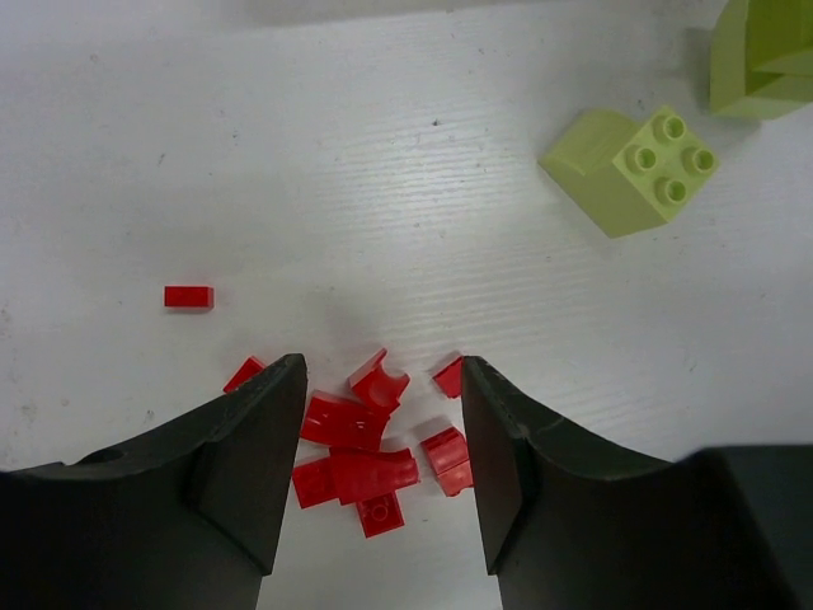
Suppose the small red lego at pixel (379, 514) is pushed on its right side, camera view. Does it slide toward the yellow-green brick at pixel (630, 172)?
no
Two claims: the small red lego at pixel (379, 514) is to the left of the yellow-green brick at pixel (630, 172), or the small red lego at pixel (379, 514) is to the right of the yellow-green brick at pixel (630, 172), from the camera's view. Which direction appears in the false claim: right or left?
right
